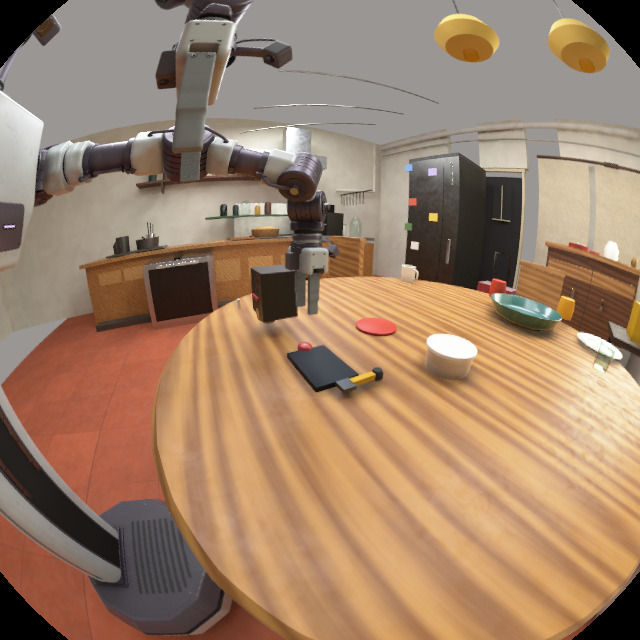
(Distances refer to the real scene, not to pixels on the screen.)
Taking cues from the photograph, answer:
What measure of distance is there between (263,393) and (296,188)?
0.376m

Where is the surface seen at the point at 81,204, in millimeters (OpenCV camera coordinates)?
(-3961, -1918, 2350)

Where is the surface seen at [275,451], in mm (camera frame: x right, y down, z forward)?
(-64, 188, 313)

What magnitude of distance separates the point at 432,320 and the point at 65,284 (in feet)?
17.059

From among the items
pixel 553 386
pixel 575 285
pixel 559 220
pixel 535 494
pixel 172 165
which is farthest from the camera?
pixel 559 220

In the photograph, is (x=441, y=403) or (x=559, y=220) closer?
(x=441, y=403)

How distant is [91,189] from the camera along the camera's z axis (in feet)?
7.753

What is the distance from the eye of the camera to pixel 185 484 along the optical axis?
0.237m

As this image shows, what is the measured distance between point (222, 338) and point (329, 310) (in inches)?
15.70

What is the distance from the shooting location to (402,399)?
1.393 ft

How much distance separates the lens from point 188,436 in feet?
1.043

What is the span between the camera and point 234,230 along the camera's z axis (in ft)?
11.968

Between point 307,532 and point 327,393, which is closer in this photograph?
point 307,532

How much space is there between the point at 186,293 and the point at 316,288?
2563mm

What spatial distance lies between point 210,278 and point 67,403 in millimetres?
2036

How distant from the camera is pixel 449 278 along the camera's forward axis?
2.806m

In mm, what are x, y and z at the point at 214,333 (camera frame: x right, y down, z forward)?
(-313, 40, 682)

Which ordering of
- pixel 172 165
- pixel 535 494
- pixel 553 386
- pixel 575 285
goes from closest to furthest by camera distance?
pixel 535 494 < pixel 172 165 < pixel 553 386 < pixel 575 285

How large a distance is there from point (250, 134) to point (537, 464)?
4978 mm

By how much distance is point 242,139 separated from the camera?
334.6 centimetres

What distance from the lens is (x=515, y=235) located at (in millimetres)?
2671

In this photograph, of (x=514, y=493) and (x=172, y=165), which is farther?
(x=172, y=165)

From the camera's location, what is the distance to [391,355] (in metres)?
0.583
